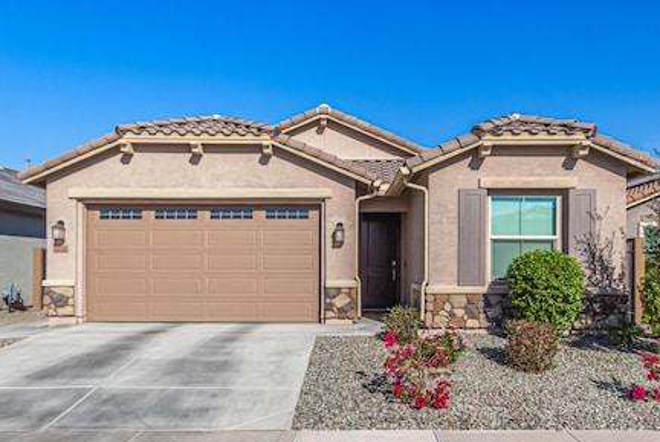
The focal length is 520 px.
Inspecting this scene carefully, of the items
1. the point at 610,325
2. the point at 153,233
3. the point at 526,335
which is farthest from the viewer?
the point at 153,233

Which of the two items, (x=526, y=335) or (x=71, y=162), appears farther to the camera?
(x=71, y=162)

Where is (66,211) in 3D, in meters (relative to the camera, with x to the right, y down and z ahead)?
(-5.49, -0.17, 10.96)

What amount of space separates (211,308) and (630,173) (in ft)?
28.7

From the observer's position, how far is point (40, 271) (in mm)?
14386

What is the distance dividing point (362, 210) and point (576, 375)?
22.5 feet

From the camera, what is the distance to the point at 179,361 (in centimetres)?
753

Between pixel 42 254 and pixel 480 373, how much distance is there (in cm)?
1250

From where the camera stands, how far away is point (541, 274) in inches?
331

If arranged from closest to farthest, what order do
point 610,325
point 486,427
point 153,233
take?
point 486,427 < point 610,325 < point 153,233

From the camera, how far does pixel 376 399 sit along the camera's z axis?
581 cm

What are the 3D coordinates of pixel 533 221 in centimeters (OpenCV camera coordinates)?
(391, 1, 984)

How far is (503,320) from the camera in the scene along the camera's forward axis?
373 inches

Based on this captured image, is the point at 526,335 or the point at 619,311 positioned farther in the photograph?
the point at 619,311

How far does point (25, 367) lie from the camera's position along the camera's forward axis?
7.34 metres

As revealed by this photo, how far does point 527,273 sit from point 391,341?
3695 millimetres

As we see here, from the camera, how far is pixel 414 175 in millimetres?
10168

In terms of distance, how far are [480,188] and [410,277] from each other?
110 inches

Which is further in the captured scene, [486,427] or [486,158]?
[486,158]

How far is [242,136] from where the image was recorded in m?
10.9

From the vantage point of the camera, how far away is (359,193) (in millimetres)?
11706

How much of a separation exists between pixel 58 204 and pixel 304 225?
5145 mm

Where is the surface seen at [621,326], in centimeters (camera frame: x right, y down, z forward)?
(474, 172, 825)
